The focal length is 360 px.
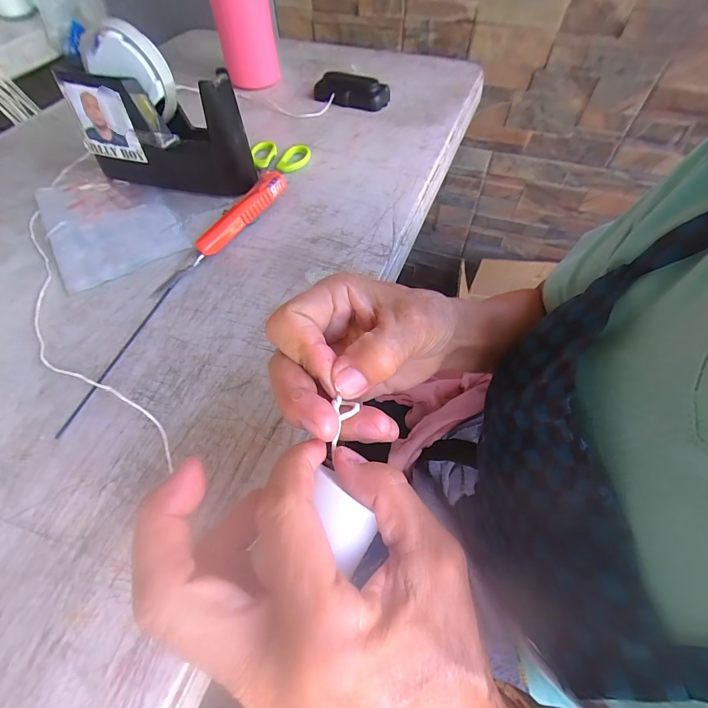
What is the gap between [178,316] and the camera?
0.988ft

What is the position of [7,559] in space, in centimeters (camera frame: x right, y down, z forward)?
(-20.0, 11.9, 20.5)

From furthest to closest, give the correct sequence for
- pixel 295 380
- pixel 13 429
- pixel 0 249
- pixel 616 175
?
pixel 616 175
pixel 0 249
pixel 13 429
pixel 295 380

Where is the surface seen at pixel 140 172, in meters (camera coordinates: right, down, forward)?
(-0.237, -0.201, 0.393)

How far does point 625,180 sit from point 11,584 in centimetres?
101.7

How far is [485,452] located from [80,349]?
0.329 m

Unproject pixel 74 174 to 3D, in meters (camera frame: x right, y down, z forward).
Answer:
(-0.333, -0.214, 0.423)

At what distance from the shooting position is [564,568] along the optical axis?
0.566 feet

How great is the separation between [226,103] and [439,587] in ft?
1.361

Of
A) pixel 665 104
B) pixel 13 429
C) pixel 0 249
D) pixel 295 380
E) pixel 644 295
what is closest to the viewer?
pixel 295 380

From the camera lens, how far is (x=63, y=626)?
7.42 inches

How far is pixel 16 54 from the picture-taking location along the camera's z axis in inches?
27.91

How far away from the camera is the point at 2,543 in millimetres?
210

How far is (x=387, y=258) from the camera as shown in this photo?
0.342 metres

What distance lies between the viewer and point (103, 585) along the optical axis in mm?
199

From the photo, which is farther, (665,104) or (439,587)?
(665,104)

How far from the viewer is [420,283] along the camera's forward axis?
1094mm

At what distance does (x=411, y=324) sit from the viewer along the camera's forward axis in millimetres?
163

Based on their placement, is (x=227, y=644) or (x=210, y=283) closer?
(x=227, y=644)

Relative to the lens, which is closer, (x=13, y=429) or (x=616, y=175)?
(x=13, y=429)

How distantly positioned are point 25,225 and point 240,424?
348mm

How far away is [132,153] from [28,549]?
0.371m

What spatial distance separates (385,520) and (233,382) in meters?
0.176
